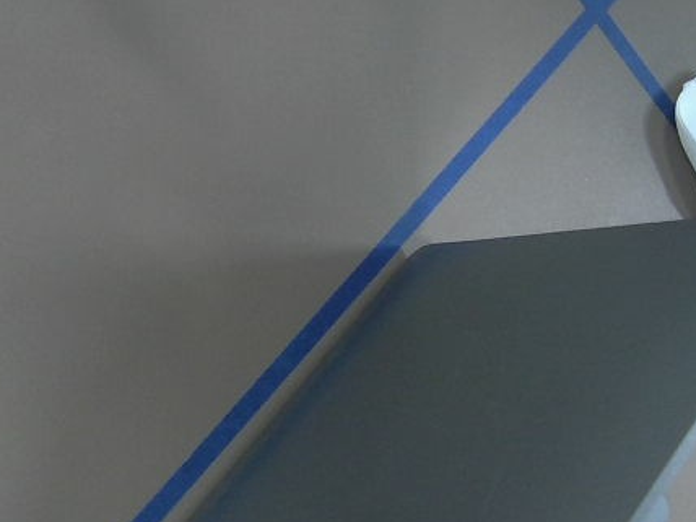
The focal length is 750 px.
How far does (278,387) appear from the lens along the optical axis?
1.104 feet

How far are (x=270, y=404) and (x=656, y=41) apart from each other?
0.29m

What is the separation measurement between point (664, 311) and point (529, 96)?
21.9cm

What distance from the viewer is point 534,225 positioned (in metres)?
0.39

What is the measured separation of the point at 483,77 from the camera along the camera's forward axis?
1.244ft

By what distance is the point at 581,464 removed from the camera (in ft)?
0.57

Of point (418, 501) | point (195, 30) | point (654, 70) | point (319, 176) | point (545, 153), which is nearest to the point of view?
point (418, 501)

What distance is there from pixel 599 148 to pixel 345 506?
25.8cm

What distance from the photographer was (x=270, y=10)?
0.34 m

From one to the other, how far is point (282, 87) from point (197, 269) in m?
0.09

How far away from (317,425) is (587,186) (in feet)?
0.67

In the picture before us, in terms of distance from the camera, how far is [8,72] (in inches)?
11.61

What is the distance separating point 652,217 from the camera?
421 millimetres

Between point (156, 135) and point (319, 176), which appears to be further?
point (319, 176)

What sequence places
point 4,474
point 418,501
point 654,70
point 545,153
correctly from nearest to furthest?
point 418,501
point 4,474
point 545,153
point 654,70

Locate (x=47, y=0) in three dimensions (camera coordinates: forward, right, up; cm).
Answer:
(30.0, -12.0, 10.4)

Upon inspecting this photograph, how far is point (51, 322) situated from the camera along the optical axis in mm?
301

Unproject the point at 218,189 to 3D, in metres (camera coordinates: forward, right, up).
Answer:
(0.327, -0.056, 0.031)

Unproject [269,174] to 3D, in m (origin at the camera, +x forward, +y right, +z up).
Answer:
(0.336, -0.035, 0.038)

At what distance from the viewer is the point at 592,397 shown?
0.19m

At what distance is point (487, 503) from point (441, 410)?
52 mm

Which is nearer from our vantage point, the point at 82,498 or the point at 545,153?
the point at 82,498

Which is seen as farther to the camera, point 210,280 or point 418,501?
point 210,280
